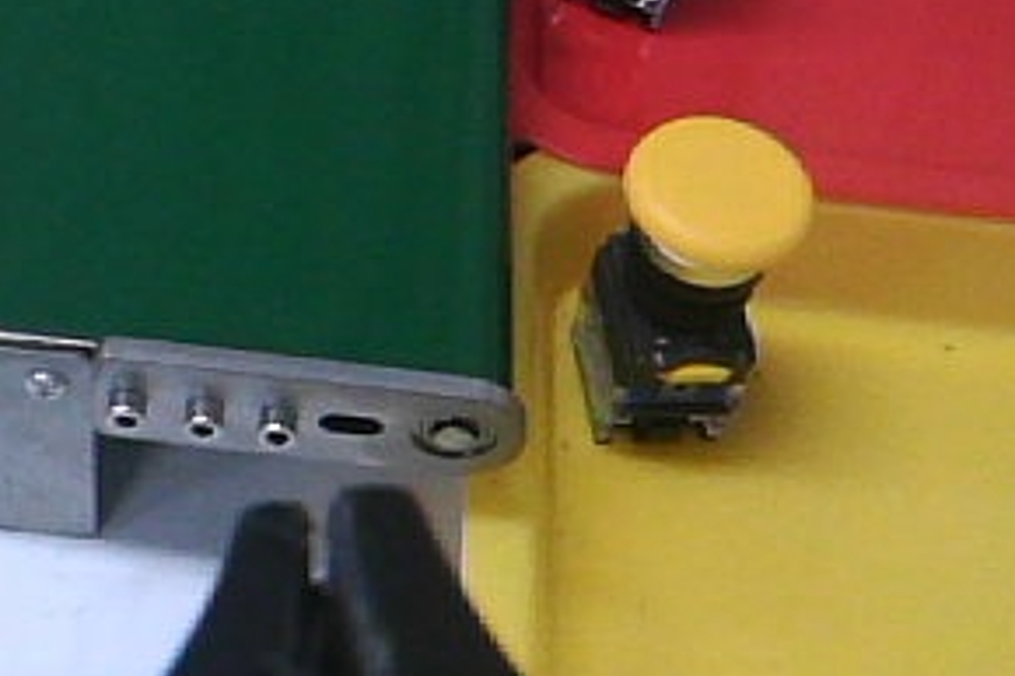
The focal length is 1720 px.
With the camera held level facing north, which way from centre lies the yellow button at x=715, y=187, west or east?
east
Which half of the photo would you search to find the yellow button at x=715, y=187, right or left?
right
